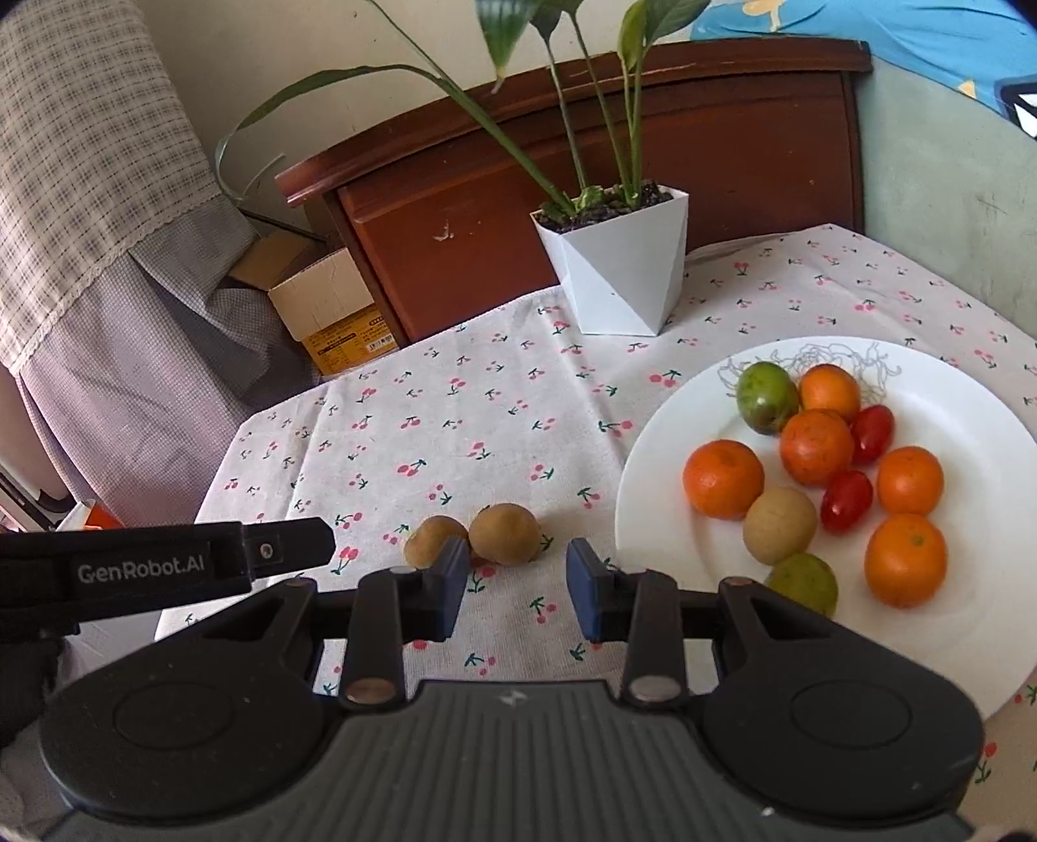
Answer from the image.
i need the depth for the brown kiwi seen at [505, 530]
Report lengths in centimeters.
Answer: It's roughly 18.8 centimeters from the lens.
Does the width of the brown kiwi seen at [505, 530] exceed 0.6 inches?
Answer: Yes.
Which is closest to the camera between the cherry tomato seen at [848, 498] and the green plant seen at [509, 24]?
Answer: Looks like the green plant.
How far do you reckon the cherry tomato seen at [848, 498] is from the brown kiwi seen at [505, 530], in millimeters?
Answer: About 132 millimeters.
